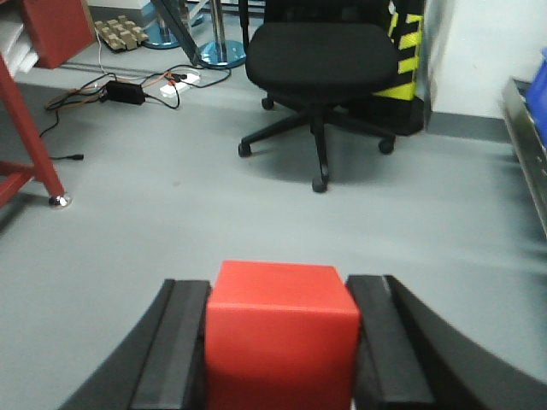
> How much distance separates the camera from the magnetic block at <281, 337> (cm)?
9 cm
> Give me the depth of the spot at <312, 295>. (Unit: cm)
10 cm
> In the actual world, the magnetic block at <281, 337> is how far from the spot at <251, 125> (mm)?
1765 mm
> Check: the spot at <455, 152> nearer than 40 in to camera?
no
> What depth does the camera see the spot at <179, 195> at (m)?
1.51 m
